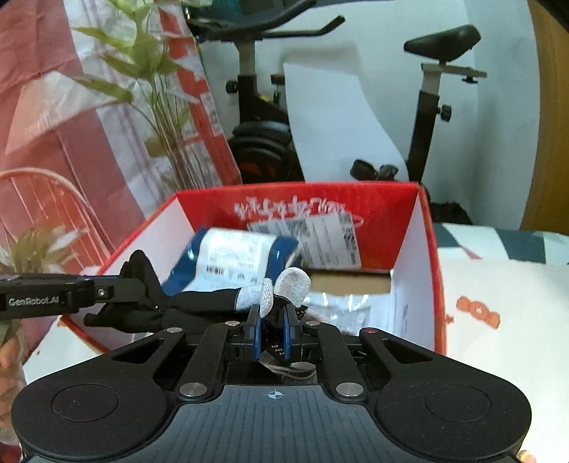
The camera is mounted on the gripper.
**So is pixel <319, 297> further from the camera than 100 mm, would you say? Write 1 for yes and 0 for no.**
1

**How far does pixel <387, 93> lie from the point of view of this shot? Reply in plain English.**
Its depth is about 817 mm.

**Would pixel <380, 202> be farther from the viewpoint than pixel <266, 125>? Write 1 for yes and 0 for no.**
0

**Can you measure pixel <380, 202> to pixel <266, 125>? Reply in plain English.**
The distance is about 708 mm.

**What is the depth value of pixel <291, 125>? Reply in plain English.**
About 760 mm from the camera.

